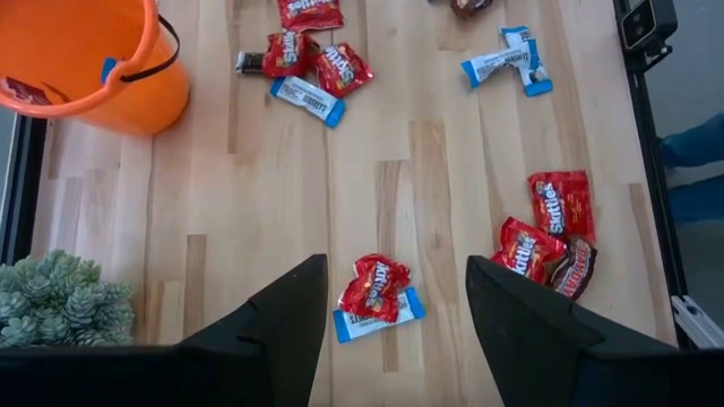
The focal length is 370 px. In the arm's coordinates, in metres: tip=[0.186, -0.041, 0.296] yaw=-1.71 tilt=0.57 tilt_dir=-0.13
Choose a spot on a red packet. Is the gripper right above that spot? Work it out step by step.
Red packet: at (372, 285)
Spot straight below the gripper: (378, 285)
Error right in the image ≈ -0.006 m
Error up in the image ≈ 0.000 m
Image right, in the arm's axes = (cos(yaw), sin(yaw)) = (cos(-1.71), sin(-1.71)) = (-0.139, -0.990)
Image up, in the arm's axes = (-sin(yaw), cos(yaw)) = (0.990, -0.139)
Move = error right · image right + error up · image up = -0.006 · (-0.139, -0.990) + 0.000 · (0.990, -0.139) = (0.001, 0.006) m
Target = tip + move = (0.186, -0.041) + (0.001, 0.006) = (0.187, -0.035) m
Distance to move = √(0.001² + 0.006²) = 0.006 m
Lined up (within 0.02 m)? 0.006 < 0.02, so yes
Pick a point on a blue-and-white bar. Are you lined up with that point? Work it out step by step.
Blue-and-white bar: at (377, 325)
Spot straight below the gripper: (378, 285)
Error right in the image ≈ -0.001 m
Error up in the image ≈ -0.041 m
Image right, in the arm's axes = (cos(yaw), sin(yaw)) = (cos(-1.71), sin(-1.71)) = (-0.139, -0.990)
Image up, in the arm's axes = (-sin(yaw), cos(yaw)) = (0.990, -0.139)
Move = error right · image right + error up · image up = -0.001 · (-0.139, -0.990) + (-0.041) · (0.990, -0.139) = (-0.040, 0.007) m
Target = tip + move = (0.186, -0.041) + (-0.040, 0.007) = (0.146, -0.034) m
Distance to move = √((-0.040)² + 0.007²) = 0.041 m
Lined up (within 0.02 m)? 0.041 ≥ 0.02, so no
